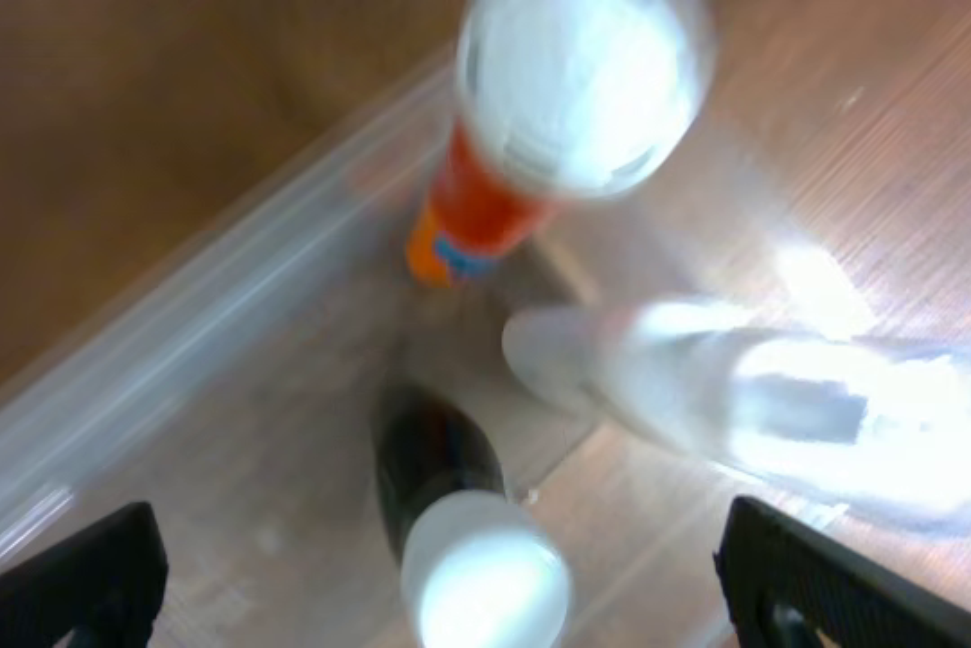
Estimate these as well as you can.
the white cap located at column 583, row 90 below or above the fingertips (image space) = above
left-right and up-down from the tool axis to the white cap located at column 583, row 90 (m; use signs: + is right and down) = (0.020, -0.066)
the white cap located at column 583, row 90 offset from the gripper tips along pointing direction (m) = 0.017
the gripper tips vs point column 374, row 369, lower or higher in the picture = lower
